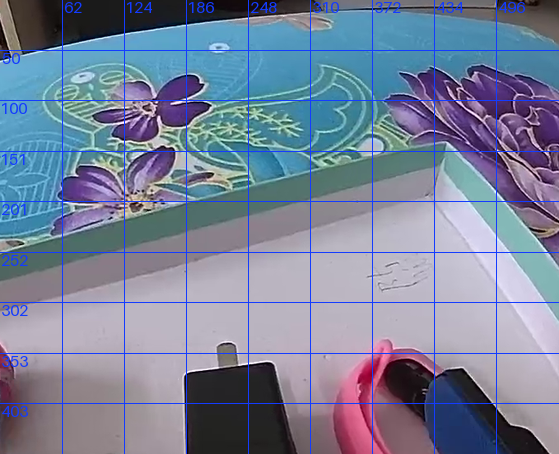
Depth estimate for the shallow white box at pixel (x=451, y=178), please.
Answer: roughly 8.8 inches
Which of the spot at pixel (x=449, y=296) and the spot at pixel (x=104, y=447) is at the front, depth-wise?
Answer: the spot at pixel (x=104, y=447)
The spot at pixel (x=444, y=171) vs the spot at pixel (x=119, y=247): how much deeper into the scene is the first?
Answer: roughly 1.3 inches
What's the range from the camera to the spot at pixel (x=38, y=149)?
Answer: roughly 10.1 inches
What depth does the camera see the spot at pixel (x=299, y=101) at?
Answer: roughly 11.2 inches
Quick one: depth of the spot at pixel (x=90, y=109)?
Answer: roughly 11.0 inches
